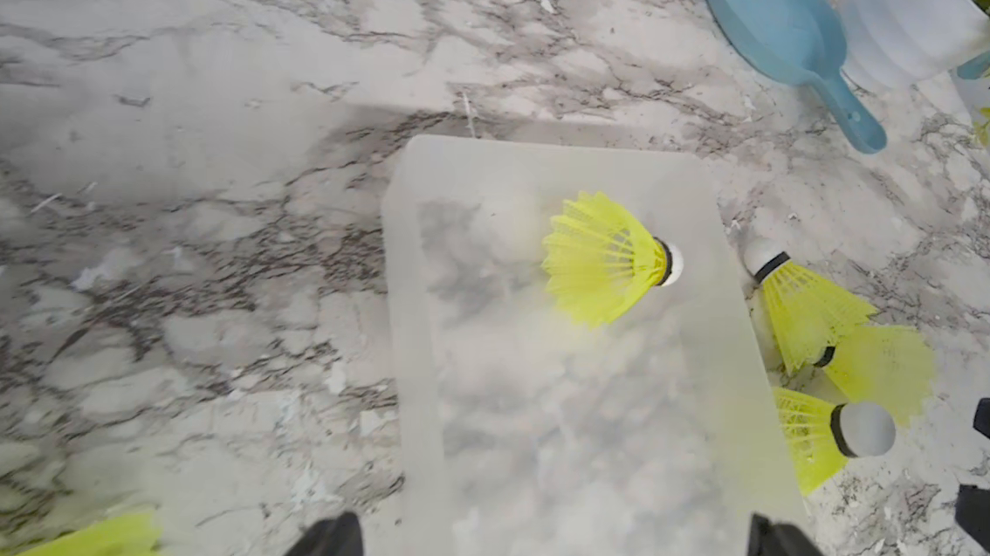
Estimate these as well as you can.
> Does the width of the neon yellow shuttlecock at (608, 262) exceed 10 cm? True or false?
false
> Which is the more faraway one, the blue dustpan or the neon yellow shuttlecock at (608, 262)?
the blue dustpan
